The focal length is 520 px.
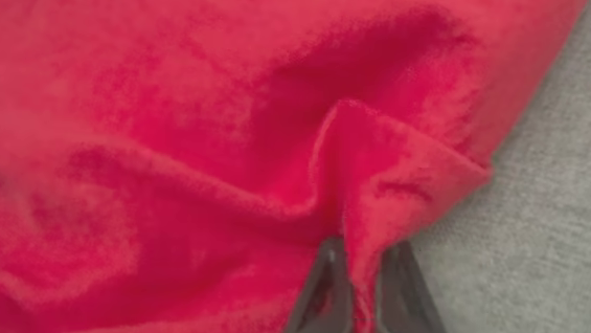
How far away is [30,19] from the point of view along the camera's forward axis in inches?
4.49

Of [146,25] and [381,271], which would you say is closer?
[381,271]

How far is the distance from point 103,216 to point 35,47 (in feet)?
0.132

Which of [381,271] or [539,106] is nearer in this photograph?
[381,271]

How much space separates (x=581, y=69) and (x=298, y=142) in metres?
0.064

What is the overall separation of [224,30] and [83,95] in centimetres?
3.0

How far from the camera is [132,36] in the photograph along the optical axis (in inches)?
4.23

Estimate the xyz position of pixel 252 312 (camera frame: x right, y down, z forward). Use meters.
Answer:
(-0.008, 0.026, 0.091)

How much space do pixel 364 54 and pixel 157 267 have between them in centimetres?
5.4

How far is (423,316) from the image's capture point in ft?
0.247

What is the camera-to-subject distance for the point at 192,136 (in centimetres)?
9.9

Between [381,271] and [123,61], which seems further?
[123,61]

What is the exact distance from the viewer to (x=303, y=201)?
9.6 cm

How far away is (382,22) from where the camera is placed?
0.300ft

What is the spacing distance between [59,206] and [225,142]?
3.2 centimetres

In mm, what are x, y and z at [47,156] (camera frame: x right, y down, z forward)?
(-44, -2, 97)

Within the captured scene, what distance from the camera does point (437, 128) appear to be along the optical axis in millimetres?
90

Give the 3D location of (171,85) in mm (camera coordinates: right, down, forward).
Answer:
(-24, -15, 101)

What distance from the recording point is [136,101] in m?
0.102

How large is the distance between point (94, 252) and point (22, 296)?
1.5 centimetres

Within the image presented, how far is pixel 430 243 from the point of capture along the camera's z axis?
0.096m
